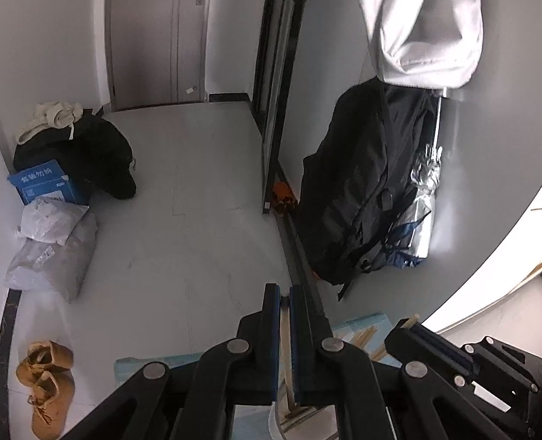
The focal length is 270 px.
the spot at (342, 260) vs the spot at (184, 297) farther = The spot at (184, 297).
camera range to the spot at (112, 391) = 57.7 centimetres.
direct distance the spot at (326, 104)–the spot at (323, 428) = 81.4 centimetres.
the spot at (342, 260) distance from the spot at (184, 297) = 59.1 centimetres.
